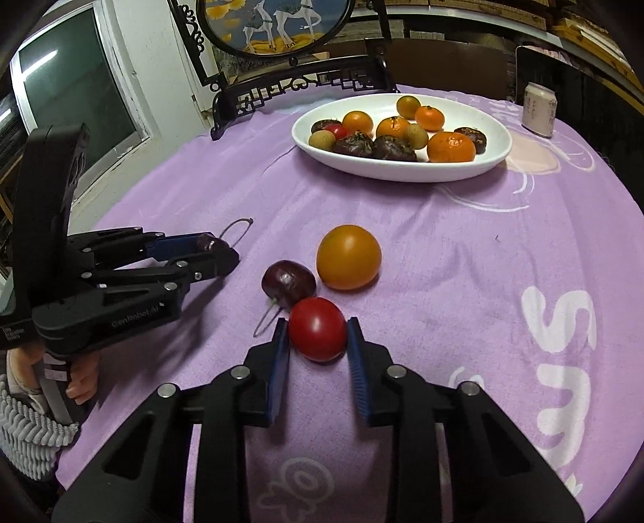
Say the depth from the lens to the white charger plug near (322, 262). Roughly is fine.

This photo doesn't show any white charger plug.

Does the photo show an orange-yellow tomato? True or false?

true

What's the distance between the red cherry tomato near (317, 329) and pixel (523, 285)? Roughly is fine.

Measured in 3D, the distance from the red cherry tomato near (317, 329) to pixel (523, 285) is 133 mm.

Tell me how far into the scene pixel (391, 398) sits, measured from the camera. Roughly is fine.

Pixel (391, 398) sits 69 mm from the camera.

